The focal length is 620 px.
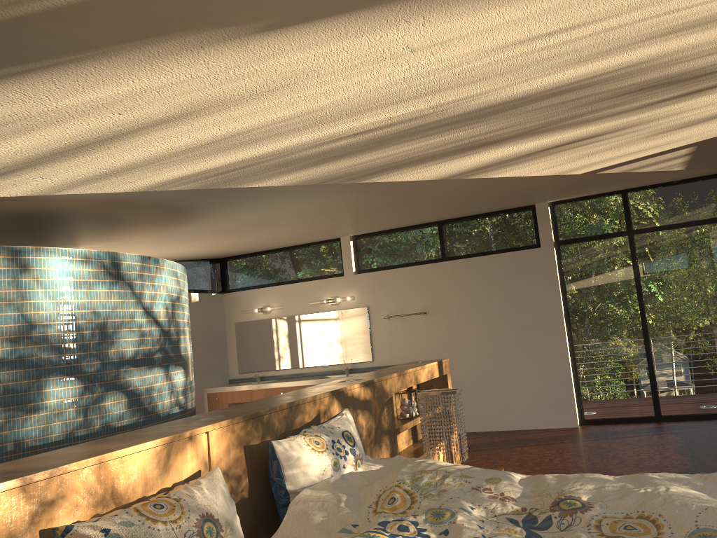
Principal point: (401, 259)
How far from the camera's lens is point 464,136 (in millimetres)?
3126

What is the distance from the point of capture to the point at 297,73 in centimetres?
208

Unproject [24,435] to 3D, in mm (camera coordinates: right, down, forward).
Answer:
(-1482, 689, 2427)

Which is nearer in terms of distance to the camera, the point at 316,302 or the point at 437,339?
the point at 437,339

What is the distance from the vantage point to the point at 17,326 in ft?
8.09

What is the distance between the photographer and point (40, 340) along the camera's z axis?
2.52 m

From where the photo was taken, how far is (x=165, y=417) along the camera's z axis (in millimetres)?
3075

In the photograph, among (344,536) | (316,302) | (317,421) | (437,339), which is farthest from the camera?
(316,302)

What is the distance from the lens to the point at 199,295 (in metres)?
7.93

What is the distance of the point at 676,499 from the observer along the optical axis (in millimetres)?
1934

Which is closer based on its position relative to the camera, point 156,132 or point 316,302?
point 156,132

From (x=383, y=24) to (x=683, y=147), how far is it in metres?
3.46

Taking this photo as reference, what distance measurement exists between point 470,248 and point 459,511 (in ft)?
17.8

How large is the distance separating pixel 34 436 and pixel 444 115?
2156 millimetres

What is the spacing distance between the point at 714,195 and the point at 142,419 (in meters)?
5.86

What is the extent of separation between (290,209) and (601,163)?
7.32 feet

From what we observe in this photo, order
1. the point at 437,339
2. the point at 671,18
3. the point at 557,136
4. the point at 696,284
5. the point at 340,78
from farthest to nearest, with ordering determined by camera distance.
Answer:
the point at 437,339, the point at 696,284, the point at 557,136, the point at 671,18, the point at 340,78

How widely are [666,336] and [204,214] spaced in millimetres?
4927

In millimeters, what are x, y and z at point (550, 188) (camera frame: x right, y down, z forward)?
(1305, -621, 5420)

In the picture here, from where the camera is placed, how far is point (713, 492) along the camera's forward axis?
2078mm

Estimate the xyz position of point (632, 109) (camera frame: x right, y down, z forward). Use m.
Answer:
(1.27, -0.83, 3.41)

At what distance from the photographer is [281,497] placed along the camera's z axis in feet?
7.48

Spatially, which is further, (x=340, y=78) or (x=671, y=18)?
(x=671, y=18)
